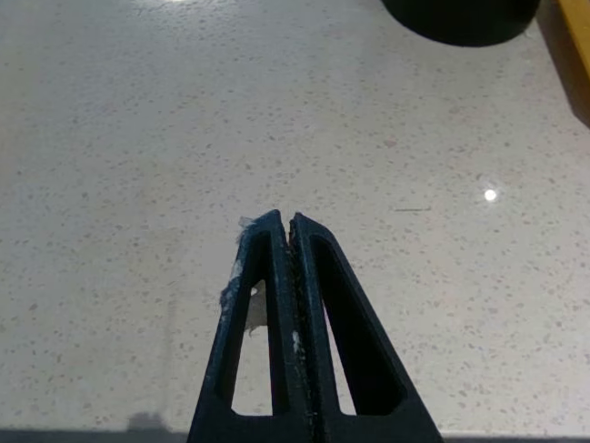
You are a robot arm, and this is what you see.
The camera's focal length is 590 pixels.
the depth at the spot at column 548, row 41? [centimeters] 53.2 centimeters.
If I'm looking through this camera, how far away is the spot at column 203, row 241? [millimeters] 380 millimeters.
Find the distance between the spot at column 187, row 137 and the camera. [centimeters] 43.2 centimeters.
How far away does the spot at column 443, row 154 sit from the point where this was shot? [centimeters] 44.4 centimeters.
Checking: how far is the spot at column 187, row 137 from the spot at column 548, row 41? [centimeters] 32.2 centimeters.
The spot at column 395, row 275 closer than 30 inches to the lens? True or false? True.
